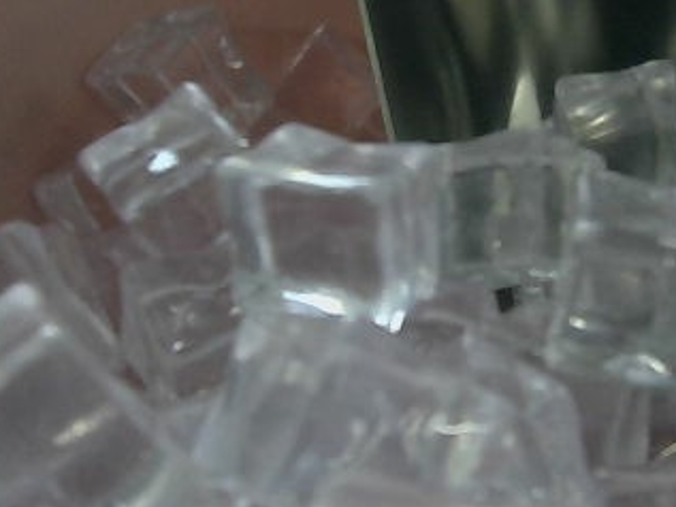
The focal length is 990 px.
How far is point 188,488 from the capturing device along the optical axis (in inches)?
4.05

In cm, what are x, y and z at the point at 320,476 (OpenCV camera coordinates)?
(-0.2, 2.4, 10.5)

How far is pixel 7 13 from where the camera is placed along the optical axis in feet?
0.590

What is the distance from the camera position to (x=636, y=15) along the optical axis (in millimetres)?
173

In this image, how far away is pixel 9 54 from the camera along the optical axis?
0.598 feet

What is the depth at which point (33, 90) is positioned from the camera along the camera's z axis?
189 mm

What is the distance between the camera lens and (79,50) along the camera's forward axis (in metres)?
0.200

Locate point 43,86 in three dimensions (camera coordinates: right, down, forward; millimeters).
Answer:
(-56, -32, 191)

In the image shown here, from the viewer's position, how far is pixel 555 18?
6.90 inches

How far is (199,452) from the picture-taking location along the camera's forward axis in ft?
0.356

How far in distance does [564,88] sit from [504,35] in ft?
0.048

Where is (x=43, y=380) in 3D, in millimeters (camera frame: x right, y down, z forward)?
(-30, 13, 103)

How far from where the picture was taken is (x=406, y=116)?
0.185 metres
